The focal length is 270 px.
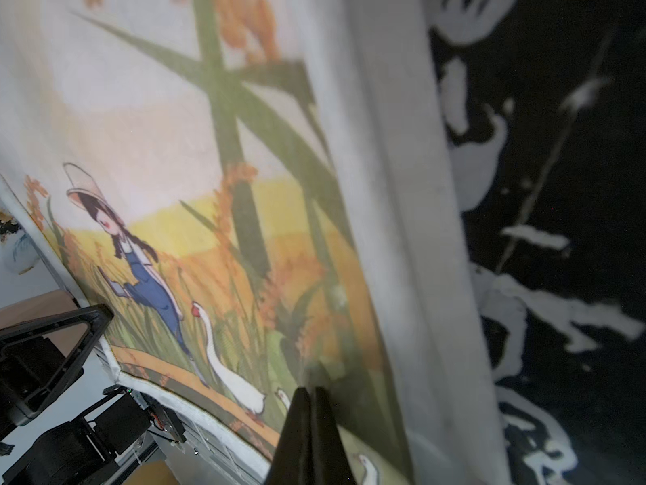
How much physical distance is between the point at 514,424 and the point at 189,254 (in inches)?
4.60

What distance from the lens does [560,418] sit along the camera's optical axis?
71 millimetres

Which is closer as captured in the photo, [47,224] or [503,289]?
[503,289]

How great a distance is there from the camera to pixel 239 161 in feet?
0.211

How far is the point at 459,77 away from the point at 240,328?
10.5cm

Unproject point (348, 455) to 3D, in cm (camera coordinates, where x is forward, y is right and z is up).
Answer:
(6.4, 0.6, -4.7)

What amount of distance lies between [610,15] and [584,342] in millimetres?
57

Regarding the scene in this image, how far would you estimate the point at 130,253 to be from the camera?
135mm

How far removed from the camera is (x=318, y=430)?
7.2cm

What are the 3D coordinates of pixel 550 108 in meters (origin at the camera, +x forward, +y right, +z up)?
(0.049, 0.040, 0.022)

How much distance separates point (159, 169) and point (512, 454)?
134mm

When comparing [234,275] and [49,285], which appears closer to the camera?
[234,275]

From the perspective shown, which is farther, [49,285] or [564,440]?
[49,285]

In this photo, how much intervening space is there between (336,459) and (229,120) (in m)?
0.077

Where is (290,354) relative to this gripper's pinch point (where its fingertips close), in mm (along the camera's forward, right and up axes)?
(6, -9, 13)

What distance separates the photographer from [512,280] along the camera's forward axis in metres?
0.064

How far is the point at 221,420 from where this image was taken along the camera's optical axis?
0.176 m

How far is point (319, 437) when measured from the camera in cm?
6.9

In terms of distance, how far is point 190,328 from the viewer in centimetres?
14.3

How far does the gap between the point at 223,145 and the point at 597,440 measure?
11.3 cm

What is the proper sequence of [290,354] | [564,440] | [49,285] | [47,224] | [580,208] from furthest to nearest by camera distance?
[49,285] → [47,224] → [290,354] → [564,440] → [580,208]

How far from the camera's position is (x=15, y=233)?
0.521m

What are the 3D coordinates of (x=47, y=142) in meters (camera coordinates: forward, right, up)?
(0.117, -0.124, 0.042)

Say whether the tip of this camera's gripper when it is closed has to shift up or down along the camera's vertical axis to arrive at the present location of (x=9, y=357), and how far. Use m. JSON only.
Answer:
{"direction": "down", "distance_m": 0.026}

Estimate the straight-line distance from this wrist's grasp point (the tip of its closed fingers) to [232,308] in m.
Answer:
0.045

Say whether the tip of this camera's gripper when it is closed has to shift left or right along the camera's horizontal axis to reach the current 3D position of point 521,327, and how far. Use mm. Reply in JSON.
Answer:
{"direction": "right", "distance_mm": 51}

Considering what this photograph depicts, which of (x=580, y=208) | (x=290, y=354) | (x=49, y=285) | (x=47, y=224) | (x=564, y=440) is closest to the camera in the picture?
(x=580, y=208)
